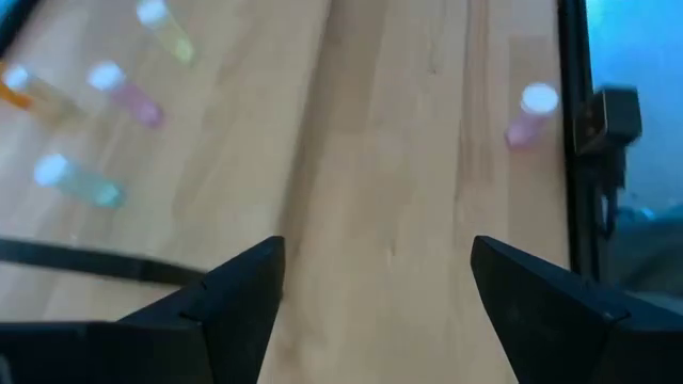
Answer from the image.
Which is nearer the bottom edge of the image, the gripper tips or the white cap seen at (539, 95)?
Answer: the gripper tips
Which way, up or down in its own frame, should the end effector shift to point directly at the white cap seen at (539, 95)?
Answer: up
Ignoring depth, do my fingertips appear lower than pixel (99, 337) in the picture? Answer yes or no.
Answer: no
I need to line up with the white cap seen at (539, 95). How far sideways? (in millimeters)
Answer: 147 millimeters to the right
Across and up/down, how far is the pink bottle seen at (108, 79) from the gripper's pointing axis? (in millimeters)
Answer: 212 millimeters to the left, 49 millimeters up
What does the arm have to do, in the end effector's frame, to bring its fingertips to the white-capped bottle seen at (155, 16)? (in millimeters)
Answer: 183 millimeters to the left, 103 millimeters up, 251 millimeters forward
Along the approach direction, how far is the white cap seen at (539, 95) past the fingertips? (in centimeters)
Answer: approx. 19.2 centimeters
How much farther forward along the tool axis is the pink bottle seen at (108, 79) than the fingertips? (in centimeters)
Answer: approx. 21.0 centimeters
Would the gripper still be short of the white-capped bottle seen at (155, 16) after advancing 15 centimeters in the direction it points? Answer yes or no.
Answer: yes
